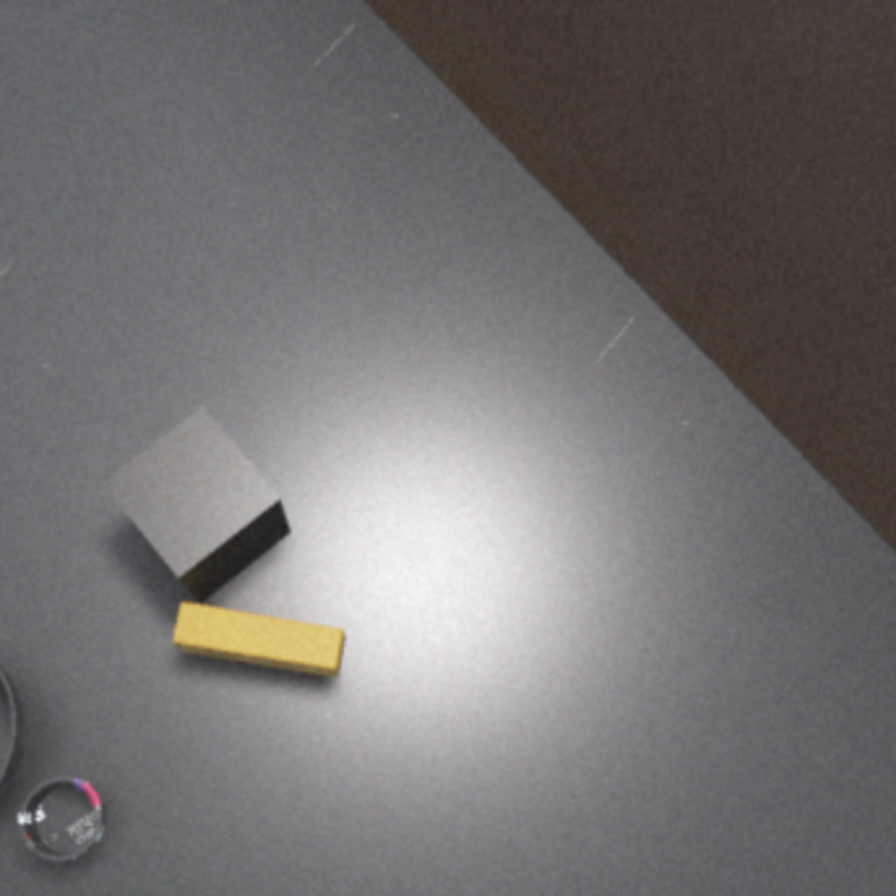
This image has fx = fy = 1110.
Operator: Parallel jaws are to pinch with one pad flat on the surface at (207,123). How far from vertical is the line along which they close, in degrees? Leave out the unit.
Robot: 0
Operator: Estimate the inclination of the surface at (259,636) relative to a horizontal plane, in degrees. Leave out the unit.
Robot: 0
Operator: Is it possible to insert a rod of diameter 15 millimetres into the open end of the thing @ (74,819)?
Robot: yes
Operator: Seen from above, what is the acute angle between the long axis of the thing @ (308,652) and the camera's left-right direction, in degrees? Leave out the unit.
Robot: 9
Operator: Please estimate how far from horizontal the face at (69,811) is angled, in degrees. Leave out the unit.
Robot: 0
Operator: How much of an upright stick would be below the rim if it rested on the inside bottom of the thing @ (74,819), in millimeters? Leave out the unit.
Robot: 14
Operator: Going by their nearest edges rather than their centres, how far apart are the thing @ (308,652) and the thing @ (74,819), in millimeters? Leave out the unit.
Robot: 73
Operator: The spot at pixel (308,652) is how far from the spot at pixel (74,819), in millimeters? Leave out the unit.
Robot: 132
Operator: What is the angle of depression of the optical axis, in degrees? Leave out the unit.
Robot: 70
